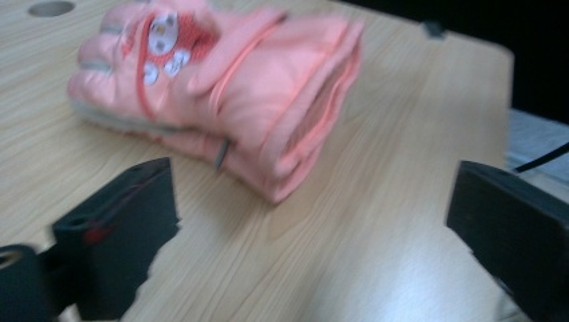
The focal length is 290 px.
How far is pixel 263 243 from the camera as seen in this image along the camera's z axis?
174 mm

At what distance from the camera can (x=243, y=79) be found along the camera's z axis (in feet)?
0.45

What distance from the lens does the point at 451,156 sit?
0.23m

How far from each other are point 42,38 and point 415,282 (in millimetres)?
417

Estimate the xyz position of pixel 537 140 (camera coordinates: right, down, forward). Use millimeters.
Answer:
(958, -80, 1095)

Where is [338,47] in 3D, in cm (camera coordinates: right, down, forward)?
(2.7, -5.7, 14.6)

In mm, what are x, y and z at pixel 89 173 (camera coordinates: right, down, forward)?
(-134, 9, 199)

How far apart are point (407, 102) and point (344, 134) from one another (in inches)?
3.30

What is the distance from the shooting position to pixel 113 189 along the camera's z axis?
0.07 m

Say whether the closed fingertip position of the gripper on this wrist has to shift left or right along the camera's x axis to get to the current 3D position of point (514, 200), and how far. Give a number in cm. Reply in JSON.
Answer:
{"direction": "right", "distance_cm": 4.5}

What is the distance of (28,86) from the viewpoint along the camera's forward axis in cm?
25.6

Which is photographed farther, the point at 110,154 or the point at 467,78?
the point at 467,78

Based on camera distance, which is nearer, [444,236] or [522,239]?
[522,239]

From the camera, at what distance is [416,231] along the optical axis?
187 mm

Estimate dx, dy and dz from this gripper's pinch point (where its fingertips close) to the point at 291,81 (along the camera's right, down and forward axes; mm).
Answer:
(-6, -45, 22)

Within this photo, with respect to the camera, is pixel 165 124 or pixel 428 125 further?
pixel 428 125

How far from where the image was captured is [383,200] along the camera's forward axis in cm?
20.1

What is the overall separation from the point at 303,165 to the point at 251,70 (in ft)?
0.26

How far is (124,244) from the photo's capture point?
0.07m

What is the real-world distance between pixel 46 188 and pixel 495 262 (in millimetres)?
240

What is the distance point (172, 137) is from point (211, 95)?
7.7 centimetres

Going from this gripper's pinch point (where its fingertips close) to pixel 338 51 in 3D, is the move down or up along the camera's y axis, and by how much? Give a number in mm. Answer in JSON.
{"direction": "up", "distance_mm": 62}

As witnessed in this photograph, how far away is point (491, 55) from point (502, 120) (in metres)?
0.13

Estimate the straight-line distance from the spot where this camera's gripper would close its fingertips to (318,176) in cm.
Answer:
9.9

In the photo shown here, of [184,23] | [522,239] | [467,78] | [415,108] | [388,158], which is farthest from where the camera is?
[467,78]

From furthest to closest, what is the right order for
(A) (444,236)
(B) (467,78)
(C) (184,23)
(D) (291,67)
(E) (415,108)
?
(B) (467,78)
(E) (415,108)
(A) (444,236)
(C) (184,23)
(D) (291,67)

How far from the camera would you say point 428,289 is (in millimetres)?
162
